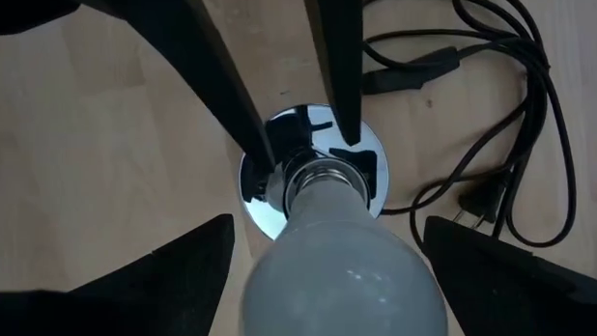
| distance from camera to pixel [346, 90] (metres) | 0.10 |
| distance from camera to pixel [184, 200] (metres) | 0.22 |
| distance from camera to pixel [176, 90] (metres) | 0.21 |
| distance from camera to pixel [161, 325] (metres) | 0.06 |
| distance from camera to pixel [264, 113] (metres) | 0.22 |
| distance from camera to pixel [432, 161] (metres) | 0.23 |
